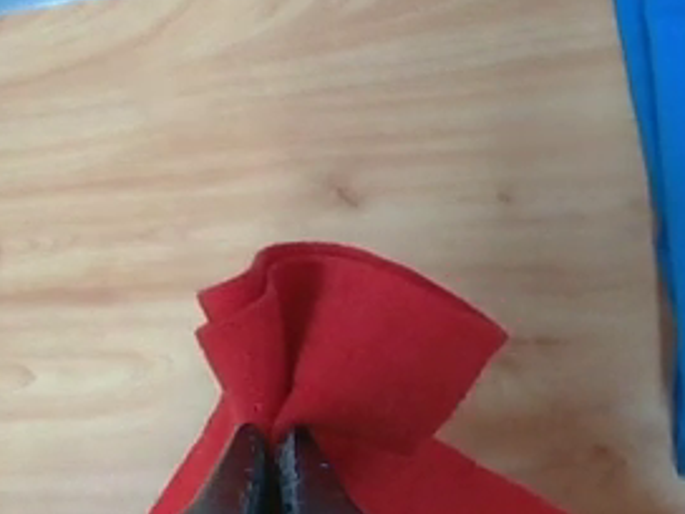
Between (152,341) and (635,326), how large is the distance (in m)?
0.174

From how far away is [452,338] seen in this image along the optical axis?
150 millimetres

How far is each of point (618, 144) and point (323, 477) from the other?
235 millimetres

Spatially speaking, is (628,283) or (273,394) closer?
(273,394)

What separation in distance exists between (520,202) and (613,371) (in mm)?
64

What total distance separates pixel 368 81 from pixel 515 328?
0.101 m

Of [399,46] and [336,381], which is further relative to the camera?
[399,46]

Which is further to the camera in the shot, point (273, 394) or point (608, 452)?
point (608, 452)

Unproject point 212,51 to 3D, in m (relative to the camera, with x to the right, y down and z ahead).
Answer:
(-0.049, -0.077, 0.370)

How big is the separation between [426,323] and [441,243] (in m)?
0.193

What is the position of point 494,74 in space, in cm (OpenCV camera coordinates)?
(5.1, -6.2, 34.0)

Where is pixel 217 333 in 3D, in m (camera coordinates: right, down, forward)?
(-0.019, 0.012, 0.151)

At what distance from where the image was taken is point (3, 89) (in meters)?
0.396

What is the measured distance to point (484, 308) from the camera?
0.335m

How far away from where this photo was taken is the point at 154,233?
1.218ft

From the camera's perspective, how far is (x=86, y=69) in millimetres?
385

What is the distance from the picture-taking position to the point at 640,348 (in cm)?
31.9

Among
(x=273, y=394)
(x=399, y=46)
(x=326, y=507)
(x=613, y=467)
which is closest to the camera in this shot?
(x=326, y=507)

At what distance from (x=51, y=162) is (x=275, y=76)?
9.9 centimetres

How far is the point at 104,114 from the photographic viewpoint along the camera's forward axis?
38.1cm

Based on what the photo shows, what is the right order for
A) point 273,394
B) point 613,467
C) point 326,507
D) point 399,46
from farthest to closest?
point 399,46 → point 613,467 → point 273,394 → point 326,507

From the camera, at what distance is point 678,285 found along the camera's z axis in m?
0.287

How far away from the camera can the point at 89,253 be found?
1.241 feet
